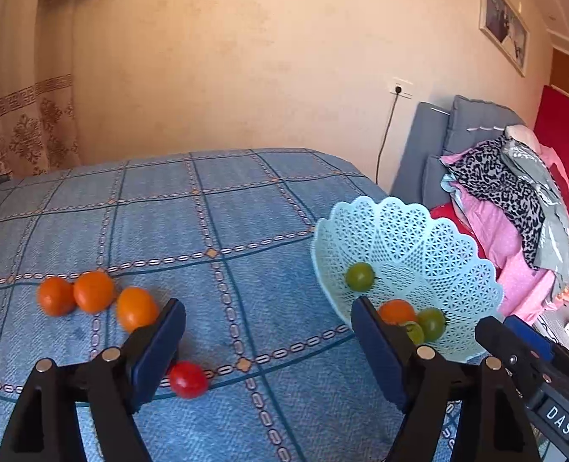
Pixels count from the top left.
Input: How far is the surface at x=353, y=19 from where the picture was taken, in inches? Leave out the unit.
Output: 33.5
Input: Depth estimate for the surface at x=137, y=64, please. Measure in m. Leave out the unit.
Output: 0.703
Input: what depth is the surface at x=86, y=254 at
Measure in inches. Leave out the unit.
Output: 8.8
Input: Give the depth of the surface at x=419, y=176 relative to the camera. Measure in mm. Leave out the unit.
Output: 1347
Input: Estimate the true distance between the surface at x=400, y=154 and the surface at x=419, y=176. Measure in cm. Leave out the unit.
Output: 18.3
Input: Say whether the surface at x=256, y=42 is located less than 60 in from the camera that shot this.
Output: yes
